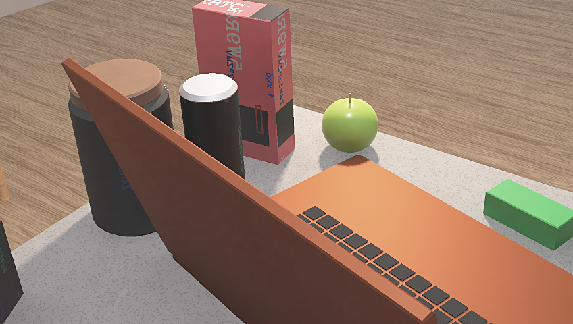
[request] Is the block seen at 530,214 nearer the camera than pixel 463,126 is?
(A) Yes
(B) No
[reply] (A) Yes
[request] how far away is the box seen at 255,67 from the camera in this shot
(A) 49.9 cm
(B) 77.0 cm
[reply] (B) 77.0 cm
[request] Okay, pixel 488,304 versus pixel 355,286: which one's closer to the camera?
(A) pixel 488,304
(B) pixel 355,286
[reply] (B) pixel 355,286
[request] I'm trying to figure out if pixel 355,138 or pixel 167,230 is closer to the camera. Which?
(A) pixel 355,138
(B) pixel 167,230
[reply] (B) pixel 167,230
